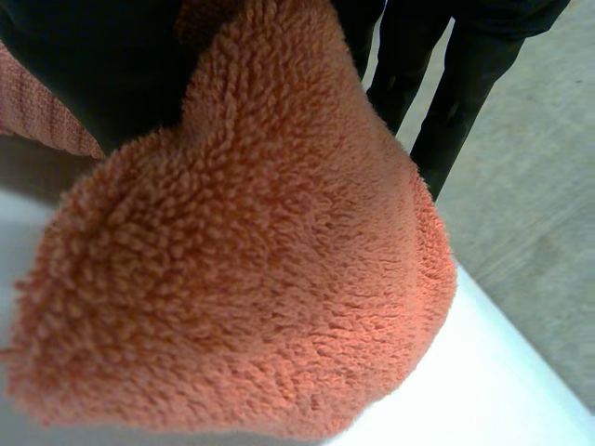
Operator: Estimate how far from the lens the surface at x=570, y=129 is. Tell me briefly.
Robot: About 55.5 centimeters.
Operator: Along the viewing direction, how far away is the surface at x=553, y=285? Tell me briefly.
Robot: Roughly 53.1 centimeters.
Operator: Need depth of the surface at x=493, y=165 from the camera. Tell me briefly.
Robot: Depth: 61.6 centimeters.
